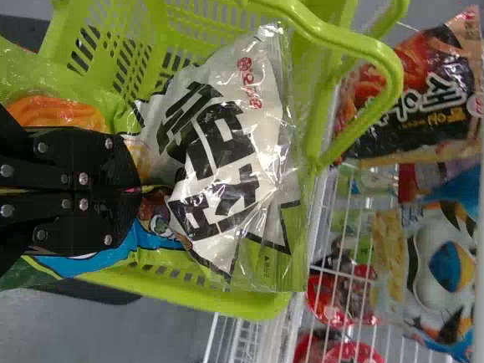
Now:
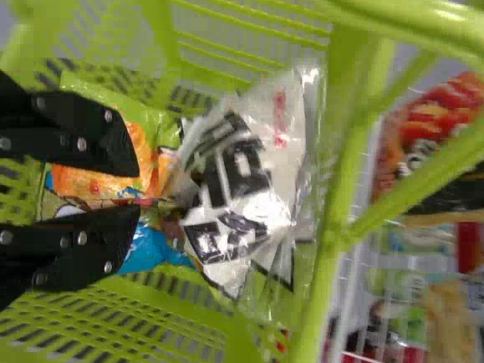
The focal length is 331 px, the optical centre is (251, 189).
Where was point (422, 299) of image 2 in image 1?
[372, 226]
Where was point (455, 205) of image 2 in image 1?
[394, 148]
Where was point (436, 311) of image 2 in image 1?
[380, 232]
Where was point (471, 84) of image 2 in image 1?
[407, 51]
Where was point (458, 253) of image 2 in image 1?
[399, 188]
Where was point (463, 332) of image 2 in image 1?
[398, 244]
